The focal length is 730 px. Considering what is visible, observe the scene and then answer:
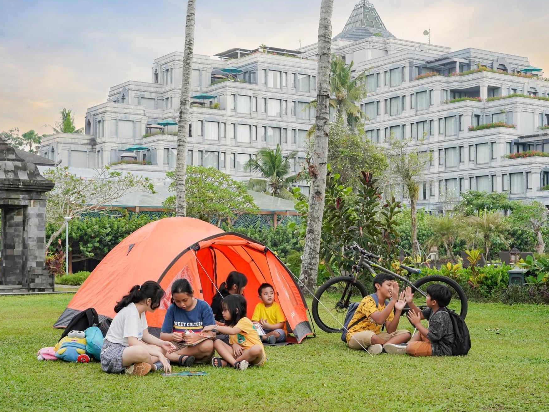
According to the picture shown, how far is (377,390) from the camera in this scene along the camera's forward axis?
6.75 m

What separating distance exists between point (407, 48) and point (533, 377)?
6658cm

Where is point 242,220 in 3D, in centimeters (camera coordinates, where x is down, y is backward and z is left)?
(69, -3538, 154)

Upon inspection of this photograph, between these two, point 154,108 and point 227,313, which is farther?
point 154,108

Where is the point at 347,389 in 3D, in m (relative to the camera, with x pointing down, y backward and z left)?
(1.70, -6.81, -0.68)

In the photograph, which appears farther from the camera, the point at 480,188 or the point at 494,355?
the point at 480,188

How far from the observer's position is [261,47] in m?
66.1

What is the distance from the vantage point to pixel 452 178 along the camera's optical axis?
193ft

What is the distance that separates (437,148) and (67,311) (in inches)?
1990

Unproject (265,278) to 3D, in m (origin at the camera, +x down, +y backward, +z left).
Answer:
(1.12, -11.24, 0.14)

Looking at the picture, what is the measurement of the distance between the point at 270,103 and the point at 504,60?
21.1 metres

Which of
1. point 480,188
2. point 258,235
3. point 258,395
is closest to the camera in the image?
point 258,395

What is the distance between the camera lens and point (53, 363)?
816 cm

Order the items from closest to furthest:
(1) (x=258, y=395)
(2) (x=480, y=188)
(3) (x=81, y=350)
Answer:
1. (1) (x=258, y=395)
2. (3) (x=81, y=350)
3. (2) (x=480, y=188)

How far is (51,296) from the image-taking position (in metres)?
18.8

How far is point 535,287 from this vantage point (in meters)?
15.0

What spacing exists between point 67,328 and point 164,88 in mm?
58050

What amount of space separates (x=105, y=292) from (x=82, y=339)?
244 cm

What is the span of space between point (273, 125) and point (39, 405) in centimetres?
5799

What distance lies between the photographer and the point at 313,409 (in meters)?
6.06

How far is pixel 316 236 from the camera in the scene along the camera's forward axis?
1523 cm

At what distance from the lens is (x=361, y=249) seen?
11.2 metres
